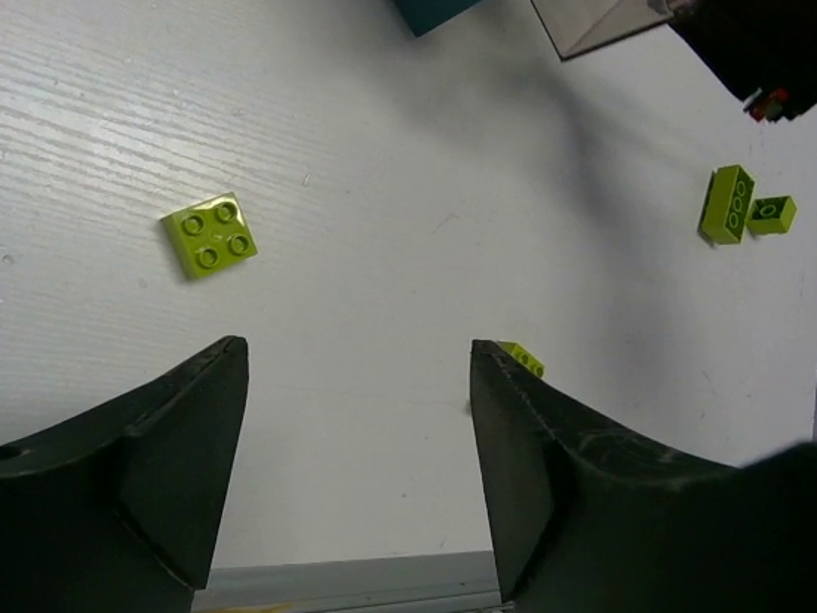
For the yellow-green lego at (208, 232), the width is 0.034 meters.
The 3D distance between the yellow-green brick at (771, 214) and the yellow-green lego at (208, 232) comes to 0.535 meters.
The distance between the lens and the yellow-green lego at (208, 232) is 0.266 meters.
